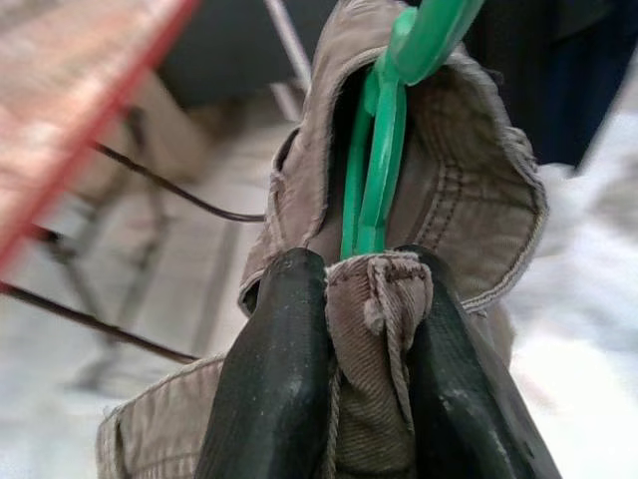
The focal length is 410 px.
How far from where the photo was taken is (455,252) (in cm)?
11.2

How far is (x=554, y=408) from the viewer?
693mm

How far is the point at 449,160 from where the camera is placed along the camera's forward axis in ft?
0.35

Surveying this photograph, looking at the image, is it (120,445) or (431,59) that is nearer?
(431,59)

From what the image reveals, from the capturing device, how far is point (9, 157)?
326mm

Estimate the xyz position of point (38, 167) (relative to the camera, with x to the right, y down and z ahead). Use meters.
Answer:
(-0.220, -0.056, 0.310)

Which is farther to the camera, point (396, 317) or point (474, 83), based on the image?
point (474, 83)

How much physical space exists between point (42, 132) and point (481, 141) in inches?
14.82

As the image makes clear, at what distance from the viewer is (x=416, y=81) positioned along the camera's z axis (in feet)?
0.26

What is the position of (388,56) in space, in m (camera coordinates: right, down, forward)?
(0.014, -0.038, 0.083)

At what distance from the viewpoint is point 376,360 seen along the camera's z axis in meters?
0.06

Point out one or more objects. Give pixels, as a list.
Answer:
- green hanger (384, 150)

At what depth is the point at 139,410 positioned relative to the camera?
0.12 meters

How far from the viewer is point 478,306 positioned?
104 millimetres

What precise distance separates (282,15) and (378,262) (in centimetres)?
75.7

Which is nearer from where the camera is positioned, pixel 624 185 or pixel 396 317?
pixel 396 317

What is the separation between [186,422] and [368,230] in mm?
74

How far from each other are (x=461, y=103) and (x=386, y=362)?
0.06m
